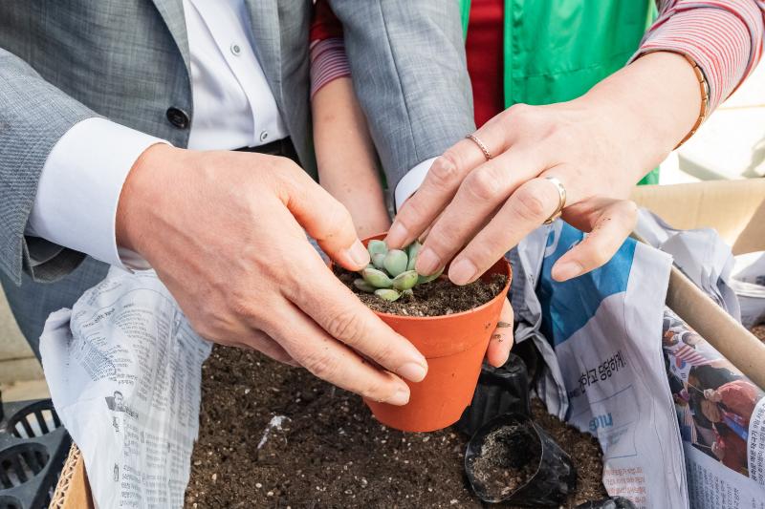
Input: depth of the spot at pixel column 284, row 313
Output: The spot at pixel column 284, row 313 sits about 374 millimetres away.
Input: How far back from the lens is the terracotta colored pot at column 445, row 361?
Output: Maybe 417 millimetres.
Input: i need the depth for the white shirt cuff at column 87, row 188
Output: About 389 millimetres.
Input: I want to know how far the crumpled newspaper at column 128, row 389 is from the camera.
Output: Looks like 442 millimetres.
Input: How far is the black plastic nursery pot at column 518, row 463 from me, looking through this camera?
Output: Maybe 484 millimetres.
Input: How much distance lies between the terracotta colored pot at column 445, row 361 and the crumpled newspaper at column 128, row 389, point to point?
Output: Roughly 180 millimetres.
